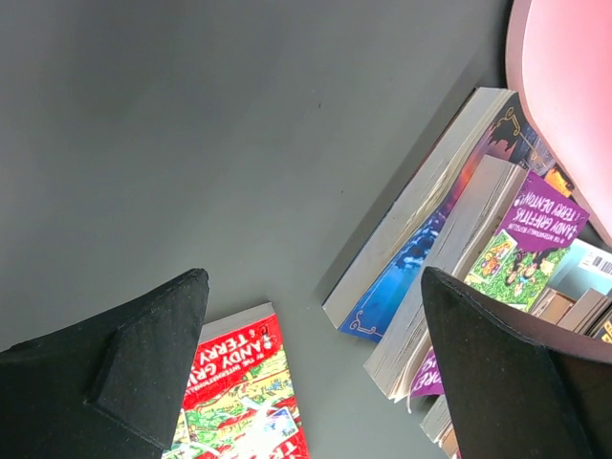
left or right of the gripper, the red book at pixel (239, 413)? Answer: left
